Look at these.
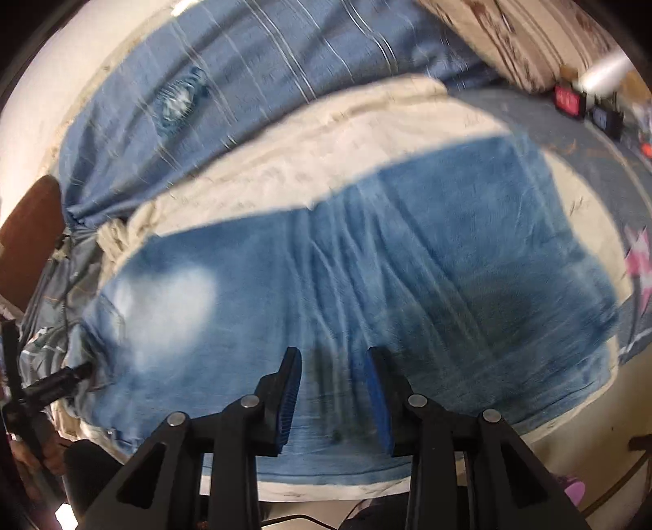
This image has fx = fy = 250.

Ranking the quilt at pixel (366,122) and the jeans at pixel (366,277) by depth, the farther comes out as the quilt.
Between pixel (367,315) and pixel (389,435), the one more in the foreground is pixel (389,435).
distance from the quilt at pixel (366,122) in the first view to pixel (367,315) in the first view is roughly 23 centimeters
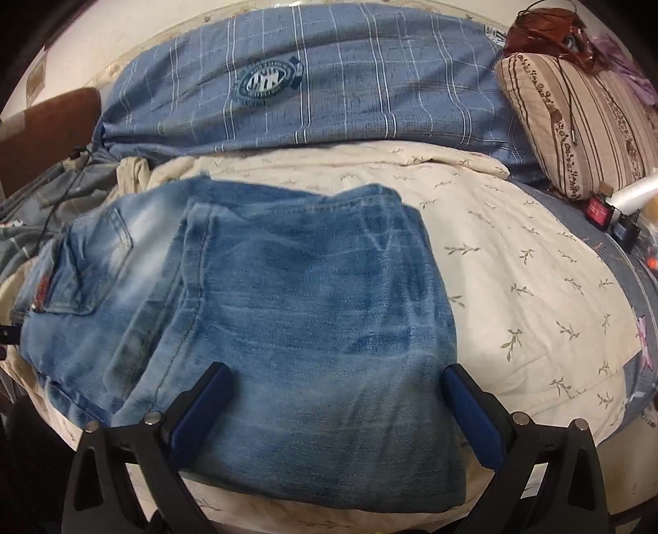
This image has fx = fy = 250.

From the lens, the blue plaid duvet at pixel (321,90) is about 39 centimeters away.
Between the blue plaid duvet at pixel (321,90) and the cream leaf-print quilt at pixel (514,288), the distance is 49 centimeters.
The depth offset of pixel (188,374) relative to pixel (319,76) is -27 centimeters.
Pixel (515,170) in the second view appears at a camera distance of 41 centimeters.
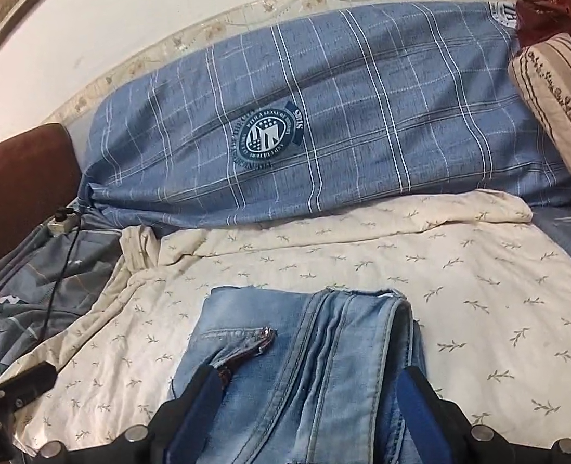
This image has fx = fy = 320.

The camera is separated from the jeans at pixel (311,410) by 19 centimeters.
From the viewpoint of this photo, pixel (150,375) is 32 centimeters away.
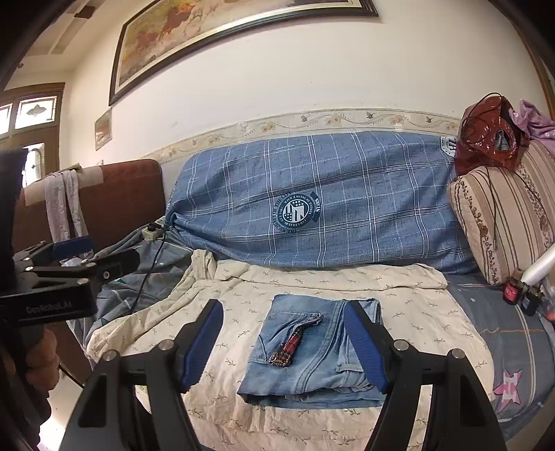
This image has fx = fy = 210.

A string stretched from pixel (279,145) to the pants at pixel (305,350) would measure 66 centimeters.
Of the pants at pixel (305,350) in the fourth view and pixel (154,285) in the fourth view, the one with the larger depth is pixel (154,285) in the fourth view.
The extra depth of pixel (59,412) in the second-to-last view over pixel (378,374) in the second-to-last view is 9 centimeters.
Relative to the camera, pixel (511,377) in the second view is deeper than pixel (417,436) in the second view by 2 centimeters.
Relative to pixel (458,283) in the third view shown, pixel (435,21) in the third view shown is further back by 20 centimeters.
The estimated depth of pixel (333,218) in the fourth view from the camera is 64 centimeters.
